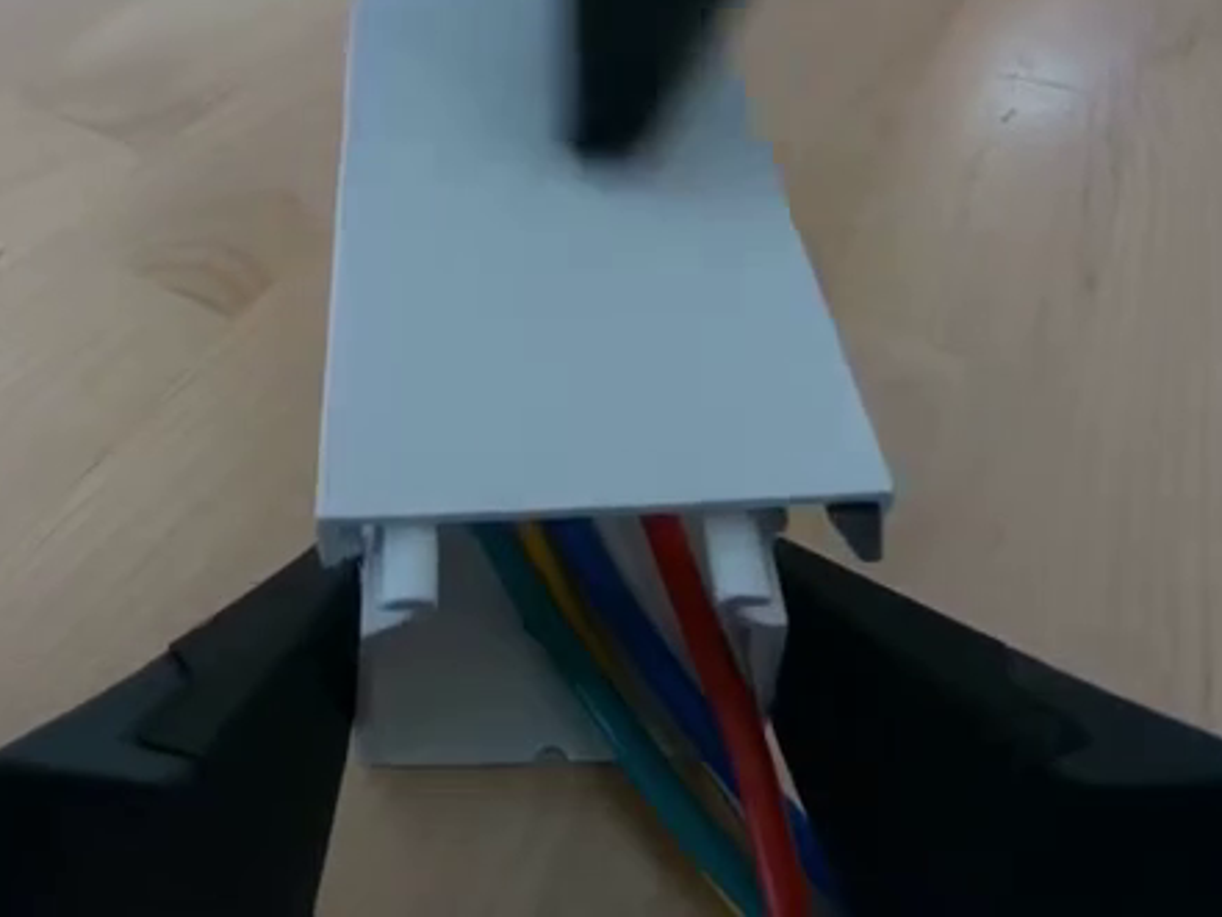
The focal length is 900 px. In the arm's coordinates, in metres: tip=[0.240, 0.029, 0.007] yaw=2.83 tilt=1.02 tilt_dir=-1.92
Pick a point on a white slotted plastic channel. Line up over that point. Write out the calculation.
White slotted plastic channel: pixel (447, 696)
Where the gripper would land: (569, 582)
Error right in the picture ≈ -0.013 m
Error up in the picture ≈ -0.011 m
Picture right, in the arm's axes = (cos(yaw), sin(yaw)) = (cos(2.83), sin(2.83)) = (-0.952, 0.307)
Picture up, in the arm's axes = (-sin(yaw), cos(yaw)) = (-0.307, -0.952)
Move = error right · picture right + error up · picture up = -0.013 · (-0.952, 0.307) + (-0.011) · (-0.307, -0.952) = (0.016, 0.006) m
New position = tip + move = (0.240, 0.029) + (0.016, 0.006) = (0.256, 0.035) m
Distance to move = √(0.016² + 0.006²) = 0.017 m
Lined up already (within 0.02 m)? 0.017 < 0.02, so yes
